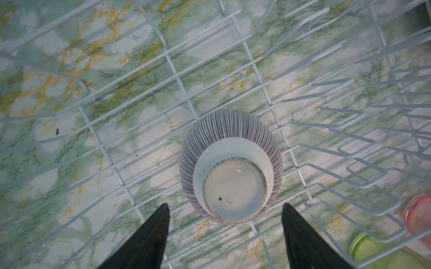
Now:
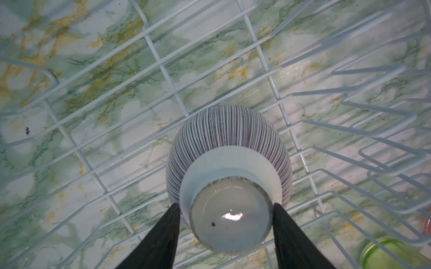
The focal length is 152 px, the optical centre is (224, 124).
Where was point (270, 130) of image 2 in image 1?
[264, 127]
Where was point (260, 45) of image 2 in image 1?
[256, 63]
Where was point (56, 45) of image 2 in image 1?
[90, 61]
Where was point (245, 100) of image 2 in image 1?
[243, 107]
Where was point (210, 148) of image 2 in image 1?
[218, 139]
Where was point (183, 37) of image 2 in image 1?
[194, 56]
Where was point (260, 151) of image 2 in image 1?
[256, 142]
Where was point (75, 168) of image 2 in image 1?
[95, 165]
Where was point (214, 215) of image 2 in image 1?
[220, 191]
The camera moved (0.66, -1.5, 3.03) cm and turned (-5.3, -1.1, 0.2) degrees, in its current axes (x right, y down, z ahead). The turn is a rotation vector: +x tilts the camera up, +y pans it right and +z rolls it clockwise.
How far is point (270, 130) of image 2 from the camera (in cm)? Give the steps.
In image 1: (264, 127)
Lens distortion: small
With the camera's turn undone = (264, 127) rotated by (5.3, 1.1, -0.2) degrees = (267, 113)
Parallax in y = 113 - 130 = -17 px
Pixels from centre = 113 - 124 = -11 px
Depth = (focal length * move down - pixels from centre * move ahead) / parallax = (152 * (-1.5) - (-11) * 3.03) / (-17) = (-228 - (-33.33)) / (-17) = -194.67 / (-17) = 11.5 cm
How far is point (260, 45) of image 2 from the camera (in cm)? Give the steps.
In image 1: (256, 63)
Lens distortion: small, but non-square pixels can throw off triangulation
Depth by eye ~ 15.2 cm
